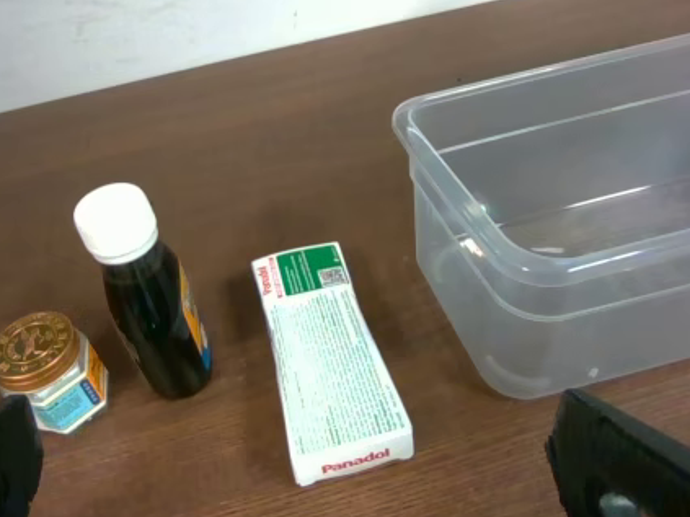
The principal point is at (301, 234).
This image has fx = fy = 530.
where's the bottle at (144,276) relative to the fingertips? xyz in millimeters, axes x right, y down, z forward -64, -17, 126
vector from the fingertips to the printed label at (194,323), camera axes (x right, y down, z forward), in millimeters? -50, 9, 161
